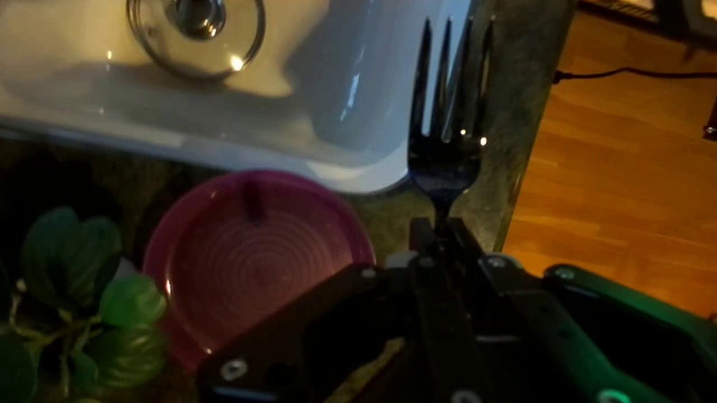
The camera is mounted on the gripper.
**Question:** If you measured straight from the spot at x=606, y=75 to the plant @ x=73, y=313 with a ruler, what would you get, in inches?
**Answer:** 60.1

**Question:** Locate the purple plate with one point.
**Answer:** x=262, y=268

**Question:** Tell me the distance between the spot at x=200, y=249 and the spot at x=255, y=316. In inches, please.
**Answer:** 3.0

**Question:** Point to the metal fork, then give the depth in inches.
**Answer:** x=445, y=159, 6.3 inches

